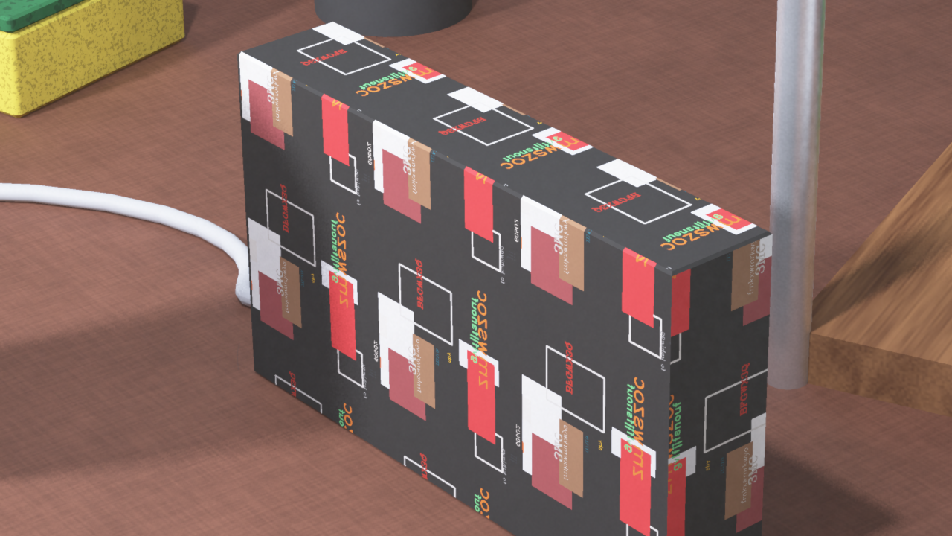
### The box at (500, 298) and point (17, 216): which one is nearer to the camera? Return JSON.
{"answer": "box at (500, 298)"}

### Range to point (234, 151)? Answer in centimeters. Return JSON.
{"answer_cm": 102.7}

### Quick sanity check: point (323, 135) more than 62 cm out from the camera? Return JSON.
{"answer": true}

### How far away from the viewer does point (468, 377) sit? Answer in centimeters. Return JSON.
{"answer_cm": 80.3}

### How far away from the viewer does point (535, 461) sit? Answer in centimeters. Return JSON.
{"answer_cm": 79.1}

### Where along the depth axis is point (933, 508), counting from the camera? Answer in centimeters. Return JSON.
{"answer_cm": 82.0}

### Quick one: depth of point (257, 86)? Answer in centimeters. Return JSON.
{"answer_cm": 84.0}

